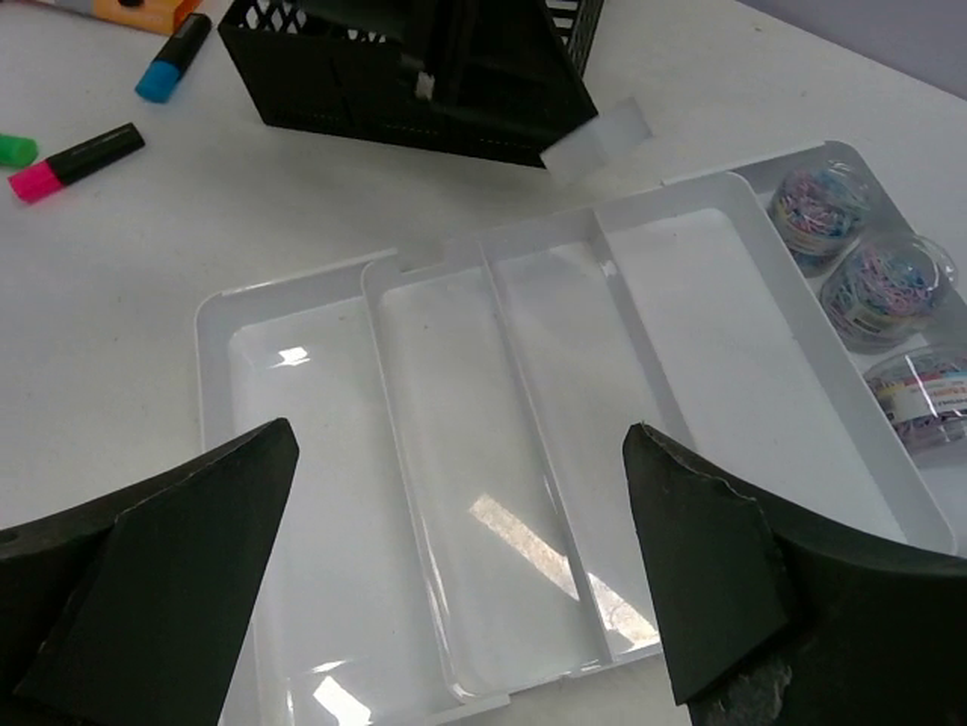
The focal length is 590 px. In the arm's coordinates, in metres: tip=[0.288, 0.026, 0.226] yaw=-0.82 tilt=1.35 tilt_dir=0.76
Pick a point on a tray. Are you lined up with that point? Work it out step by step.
Tray: pixel (455, 567)
Going straight down, the gripper lands at: (488, 564)
Error right in the picture: about -0.019 m
Error up in the picture: about -0.001 m
Picture right, in the arm's axes = (cos(yaw), sin(yaw)) = (cos(-0.82), sin(-0.82)) = (0.682, -0.731)
Picture up, in the arm's axes = (-sin(yaw), cos(yaw)) = (0.731, 0.682)
Move = error right * picture right + error up * picture up = -0.019 * (0.682, -0.731) + (-0.001) * (0.731, 0.682) = (-0.014, 0.013) m
Goal = tip + move = (0.288, 0.026) + (-0.014, 0.013) = (0.274, 0.039) m
Length of the move = sqrt((-0.014)^2 + 0.013^2) = 0.019 m
Lined up (within 0.02 m)? 0.019 < 0.02, so yes
